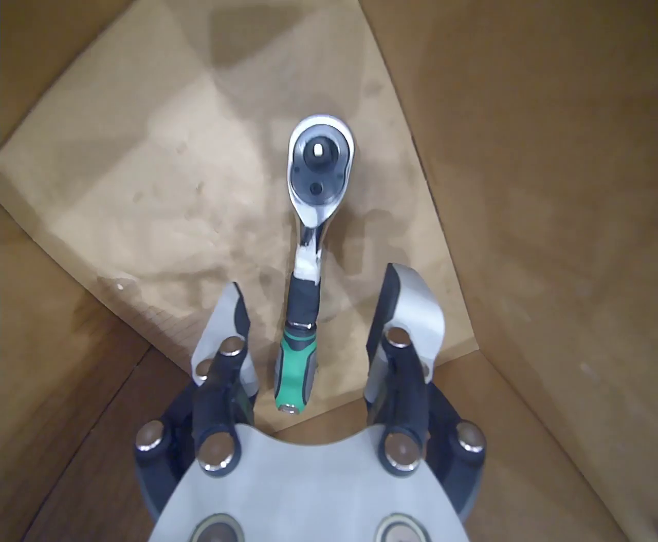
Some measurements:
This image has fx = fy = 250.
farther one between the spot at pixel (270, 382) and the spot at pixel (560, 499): spot at pixel (270, 382)
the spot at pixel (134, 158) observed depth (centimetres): 12.3
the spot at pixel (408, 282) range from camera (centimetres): 9.7
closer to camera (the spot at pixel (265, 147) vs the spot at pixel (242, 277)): spot at pixel (265, 147)
